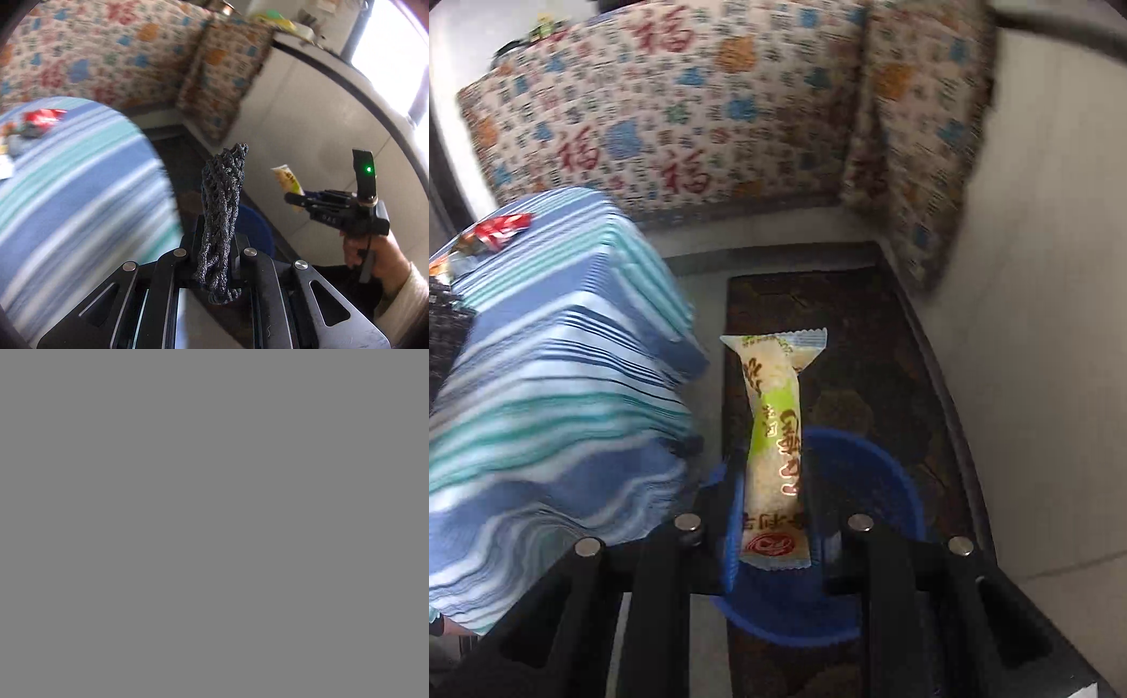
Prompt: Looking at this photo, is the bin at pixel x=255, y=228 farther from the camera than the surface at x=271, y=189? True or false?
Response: false

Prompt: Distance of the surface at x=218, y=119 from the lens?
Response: Its depth is about 73.5 cm.

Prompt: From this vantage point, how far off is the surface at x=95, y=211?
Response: Close to 15.2 cm.

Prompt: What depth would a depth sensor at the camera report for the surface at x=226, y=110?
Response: Depth: 68.7 cm.

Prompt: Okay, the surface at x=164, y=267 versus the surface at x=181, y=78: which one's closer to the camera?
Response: The surface at x=164, y=267 is nearer.

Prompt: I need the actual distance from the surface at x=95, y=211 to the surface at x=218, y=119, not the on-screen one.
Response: Around 67.7 cm, point to point.

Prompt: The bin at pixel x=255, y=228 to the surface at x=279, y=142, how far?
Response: Around 33.6 cm, point to point.

